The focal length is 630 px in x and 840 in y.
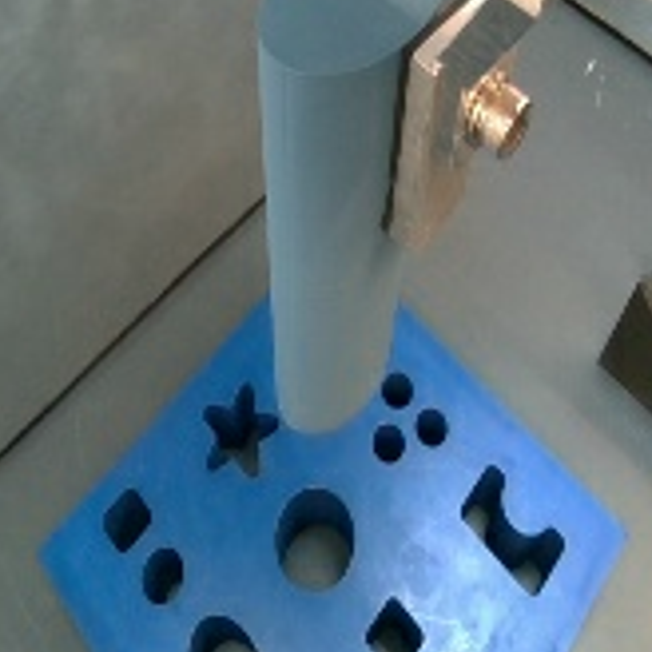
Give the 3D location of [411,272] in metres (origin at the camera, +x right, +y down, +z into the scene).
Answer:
(0.065, -0.031, 0.472)

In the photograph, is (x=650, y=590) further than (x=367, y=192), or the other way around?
(x=650, y=590)

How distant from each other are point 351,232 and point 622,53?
0.529m

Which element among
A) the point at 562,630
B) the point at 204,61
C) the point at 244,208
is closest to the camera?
the point at 562,630

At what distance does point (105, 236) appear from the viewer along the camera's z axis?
43.5 centimetres

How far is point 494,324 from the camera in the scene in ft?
1.481

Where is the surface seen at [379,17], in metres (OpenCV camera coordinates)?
(0.010, -0.044, 0.116)

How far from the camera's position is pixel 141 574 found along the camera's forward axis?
33.9cm

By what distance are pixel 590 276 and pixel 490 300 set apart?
7.8 cm

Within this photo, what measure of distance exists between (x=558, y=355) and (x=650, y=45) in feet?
0.885

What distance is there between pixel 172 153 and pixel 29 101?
0.100m

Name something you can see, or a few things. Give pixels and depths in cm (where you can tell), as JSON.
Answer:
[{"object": "peg", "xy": [339, 208], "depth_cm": 13.2}, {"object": "block", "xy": [339, 550]}]

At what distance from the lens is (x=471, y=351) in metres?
0.443

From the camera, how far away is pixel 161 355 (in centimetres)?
45.0

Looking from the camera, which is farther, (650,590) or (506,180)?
(506,180)

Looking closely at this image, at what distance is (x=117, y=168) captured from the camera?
43.4cm

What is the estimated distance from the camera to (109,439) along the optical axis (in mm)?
426

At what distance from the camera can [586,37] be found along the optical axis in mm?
569
